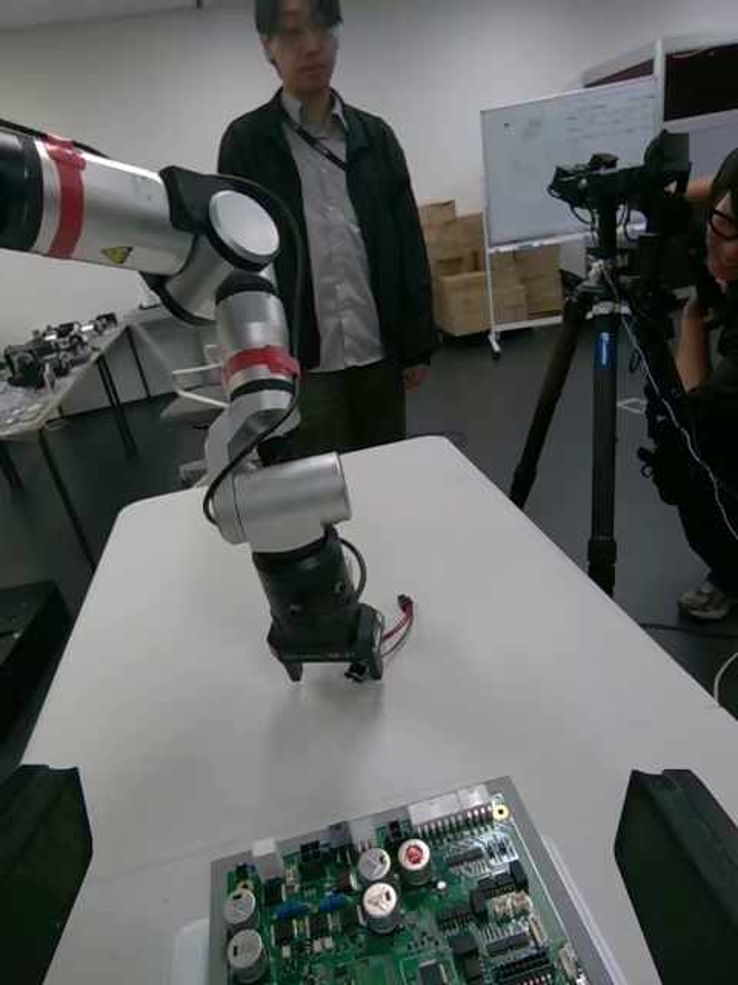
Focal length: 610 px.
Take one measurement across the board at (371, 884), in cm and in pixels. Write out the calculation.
Actual span ≈ 19.0 cm
Endpoints: (212, 884), (545, 884)
Span in pixels = 545 - 212 = 333 px
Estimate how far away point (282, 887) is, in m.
0.345
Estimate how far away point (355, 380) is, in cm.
170.2
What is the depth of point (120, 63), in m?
4.147
